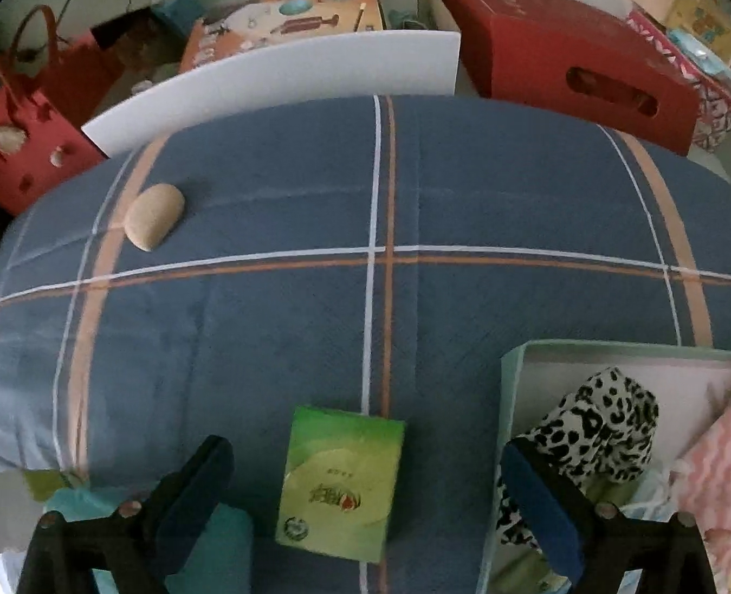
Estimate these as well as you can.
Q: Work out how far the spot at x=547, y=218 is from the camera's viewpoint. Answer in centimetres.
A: 18
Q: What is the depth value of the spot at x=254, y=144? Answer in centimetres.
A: 22
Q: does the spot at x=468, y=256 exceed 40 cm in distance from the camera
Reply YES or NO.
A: NO
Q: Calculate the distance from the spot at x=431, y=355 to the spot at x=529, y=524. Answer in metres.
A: 0.09
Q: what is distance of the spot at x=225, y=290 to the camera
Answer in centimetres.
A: 18
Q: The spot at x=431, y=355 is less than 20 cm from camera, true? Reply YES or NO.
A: YES
